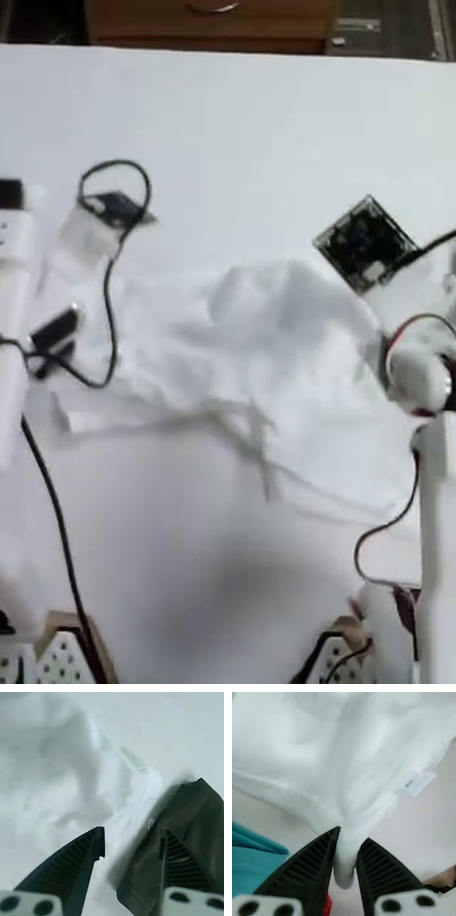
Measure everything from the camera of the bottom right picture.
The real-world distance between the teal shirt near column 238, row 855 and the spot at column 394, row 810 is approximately 5.0 inches.
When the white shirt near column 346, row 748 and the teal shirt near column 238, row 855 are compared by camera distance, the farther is the teal shirt.
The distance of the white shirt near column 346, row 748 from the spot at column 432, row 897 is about 3.9 inches.
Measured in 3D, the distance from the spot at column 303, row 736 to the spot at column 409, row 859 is 6.1 inches.
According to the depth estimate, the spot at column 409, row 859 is 8.3 inches from the camera.
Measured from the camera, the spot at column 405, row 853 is 8.1 inches away.
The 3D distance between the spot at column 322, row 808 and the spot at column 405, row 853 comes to 4.1 inches.
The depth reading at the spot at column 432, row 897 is 2.9 inches.
